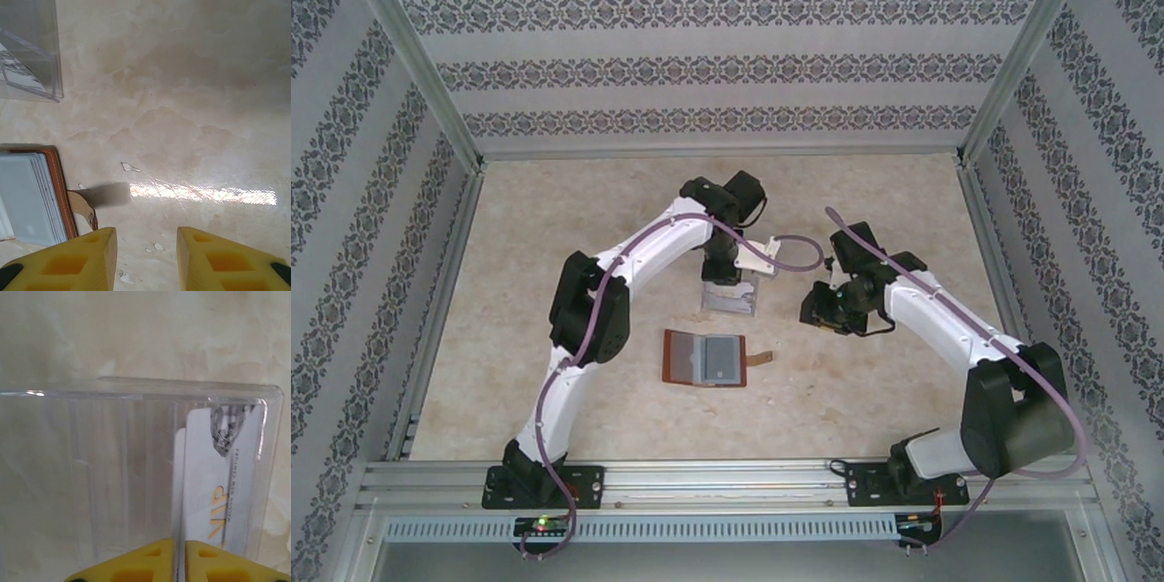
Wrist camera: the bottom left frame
Euclidean distance to the credit card at (177,495) from fingertips (cm): 2
